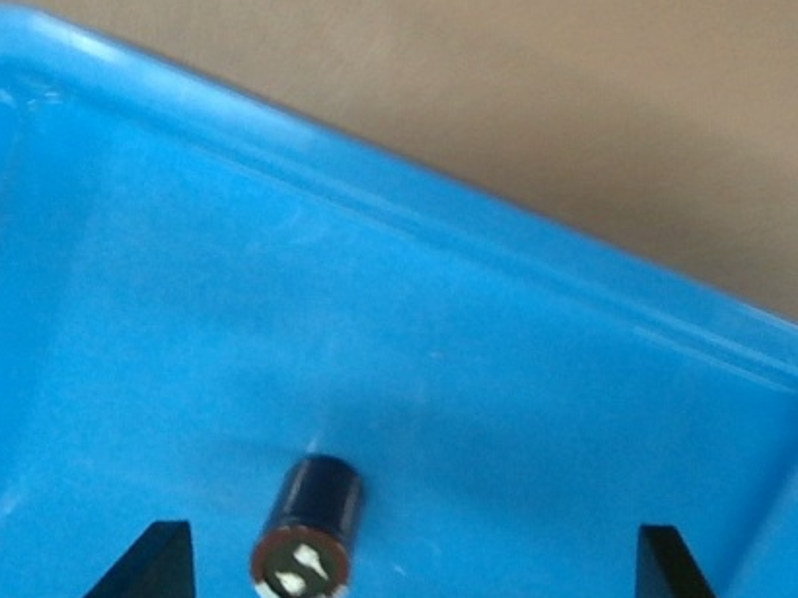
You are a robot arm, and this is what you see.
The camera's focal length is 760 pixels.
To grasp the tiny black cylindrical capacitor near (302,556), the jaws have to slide left.
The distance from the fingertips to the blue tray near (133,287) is 14.7 centimetres.
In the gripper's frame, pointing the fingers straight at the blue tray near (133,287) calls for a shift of 10.0 centimetres to the left and 5.2 centimetres up.
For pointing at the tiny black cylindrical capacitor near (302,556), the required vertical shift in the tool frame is down.
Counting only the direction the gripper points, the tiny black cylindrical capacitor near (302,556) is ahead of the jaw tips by 5.9 centimetres.
